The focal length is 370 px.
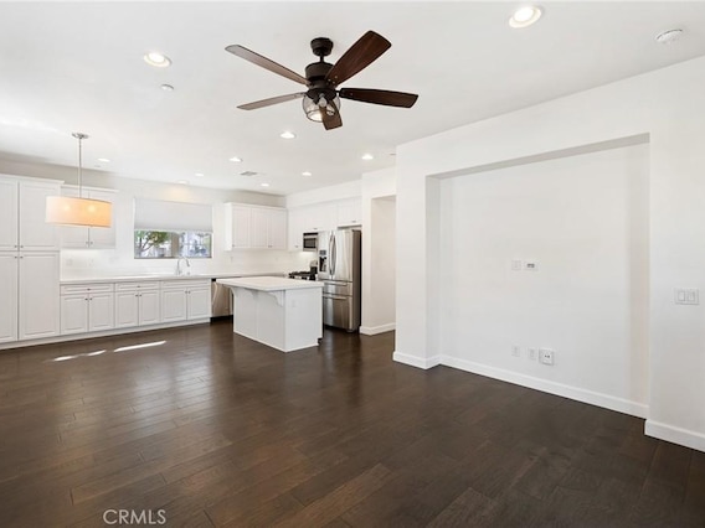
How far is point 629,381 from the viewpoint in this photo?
10.4ft

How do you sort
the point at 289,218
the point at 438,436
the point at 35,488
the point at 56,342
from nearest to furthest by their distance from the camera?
the point at 35,488
the point at 438,436
the point at 56,342
the point at 289,218

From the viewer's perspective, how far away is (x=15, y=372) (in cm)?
399

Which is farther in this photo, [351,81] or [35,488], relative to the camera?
[351,81]

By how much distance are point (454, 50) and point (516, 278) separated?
2329 millimetres

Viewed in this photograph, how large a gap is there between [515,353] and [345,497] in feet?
8.33

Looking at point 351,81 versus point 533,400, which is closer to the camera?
point 351,81

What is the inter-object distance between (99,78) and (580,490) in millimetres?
4275

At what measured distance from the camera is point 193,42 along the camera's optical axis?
230 cm

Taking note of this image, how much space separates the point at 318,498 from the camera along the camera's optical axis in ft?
6.70

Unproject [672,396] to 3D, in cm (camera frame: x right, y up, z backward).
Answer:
(232, -96, -273)

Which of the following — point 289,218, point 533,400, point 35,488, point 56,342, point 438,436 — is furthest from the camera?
point 289,218

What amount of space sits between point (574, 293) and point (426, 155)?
6.81ft

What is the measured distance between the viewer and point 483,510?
198 centimetres

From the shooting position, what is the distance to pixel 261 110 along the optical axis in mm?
3423

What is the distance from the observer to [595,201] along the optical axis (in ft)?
10.9

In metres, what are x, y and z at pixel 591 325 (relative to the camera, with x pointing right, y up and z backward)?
(2.14, -0.55, -3.36)

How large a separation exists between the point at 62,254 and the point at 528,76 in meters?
6.78

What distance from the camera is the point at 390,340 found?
18.8ft

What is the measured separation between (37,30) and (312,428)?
10.5 ft

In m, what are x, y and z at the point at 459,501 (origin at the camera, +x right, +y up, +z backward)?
(0.59, -1.32, -2.05)

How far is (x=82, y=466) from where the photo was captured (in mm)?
2280

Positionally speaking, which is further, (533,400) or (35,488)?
(533,400)
